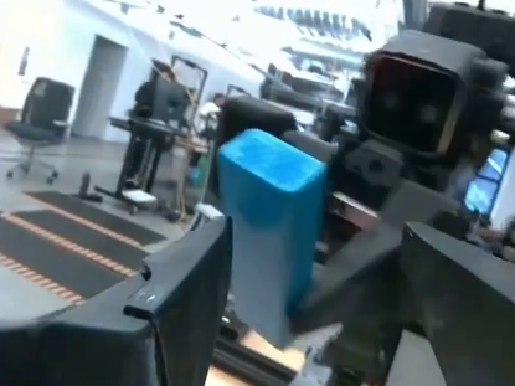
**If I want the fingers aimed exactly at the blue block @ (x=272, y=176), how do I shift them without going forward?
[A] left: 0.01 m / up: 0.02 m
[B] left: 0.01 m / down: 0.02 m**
A

